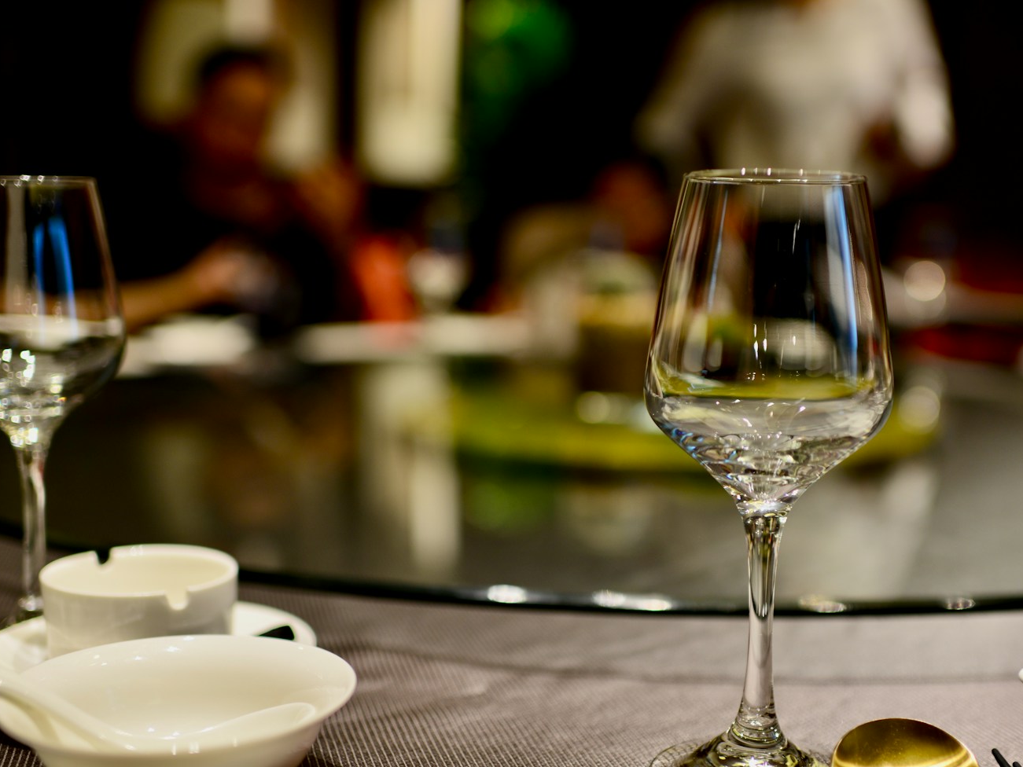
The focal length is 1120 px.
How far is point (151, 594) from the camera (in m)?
0.662
